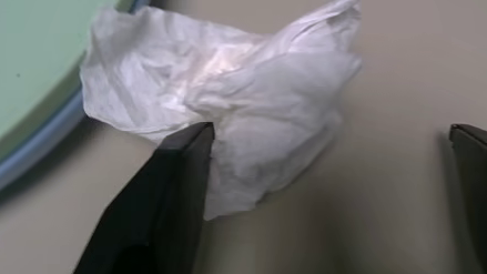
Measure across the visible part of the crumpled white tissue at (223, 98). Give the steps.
True span ≈ 5.5 cm
Edge pixels: (218, 24), (232, 213)
Apparent span = sqrt((232 - 218)^2 + (213 - 24)^2) = 190 px
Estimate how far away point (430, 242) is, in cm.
11.8
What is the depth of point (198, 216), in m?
0.101
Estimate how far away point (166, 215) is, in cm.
7.9
